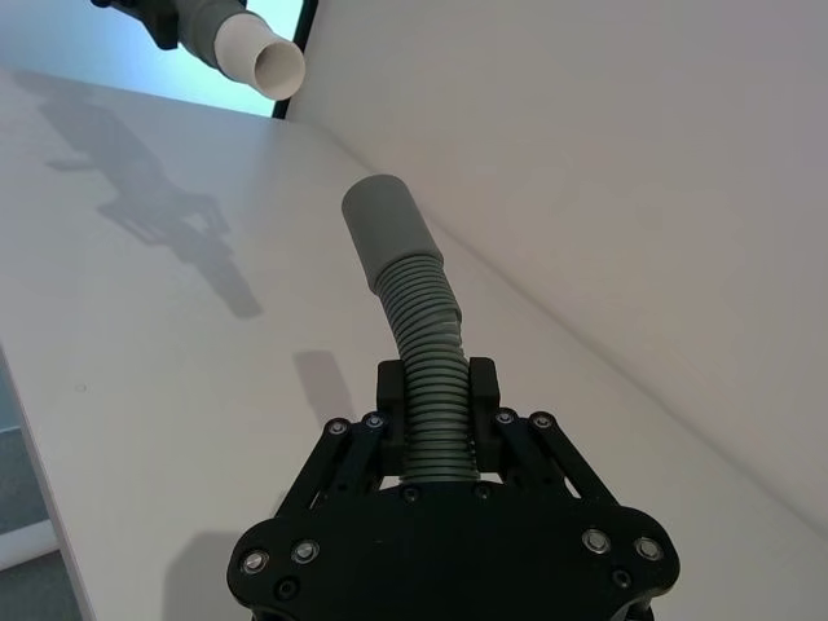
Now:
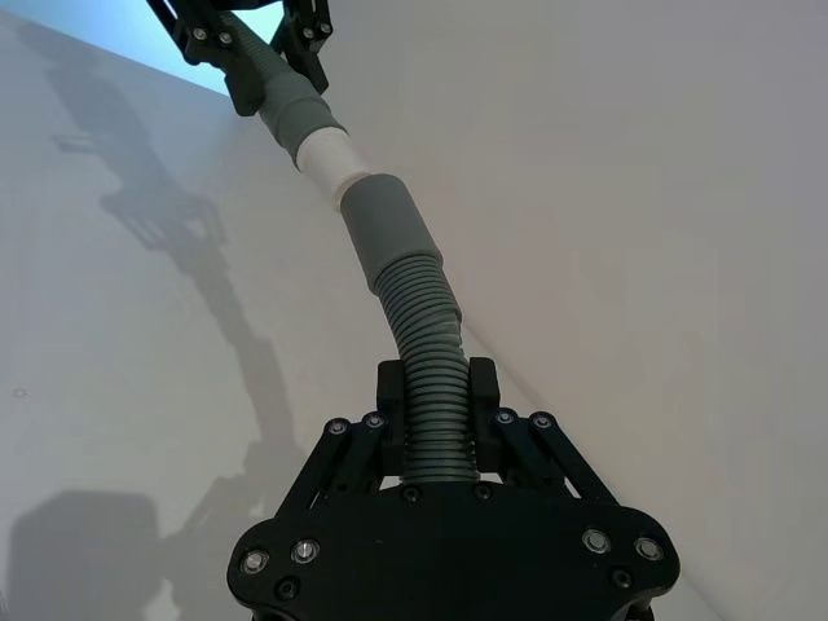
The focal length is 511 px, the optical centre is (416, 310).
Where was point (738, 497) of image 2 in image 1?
out of view
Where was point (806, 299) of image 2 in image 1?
out of view
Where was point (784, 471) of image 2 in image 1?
out of view
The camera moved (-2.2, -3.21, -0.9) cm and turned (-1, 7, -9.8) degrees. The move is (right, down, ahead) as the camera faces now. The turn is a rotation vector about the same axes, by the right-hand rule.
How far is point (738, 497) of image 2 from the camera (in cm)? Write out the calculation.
Same point in image 1: out of view, so can't triangulate
Depth by eye ≈ 42.2 cm
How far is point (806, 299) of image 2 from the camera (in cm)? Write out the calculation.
Same point in image 1: out of view, so can't triangulate
Depth by eye ≈ 39.4 cm
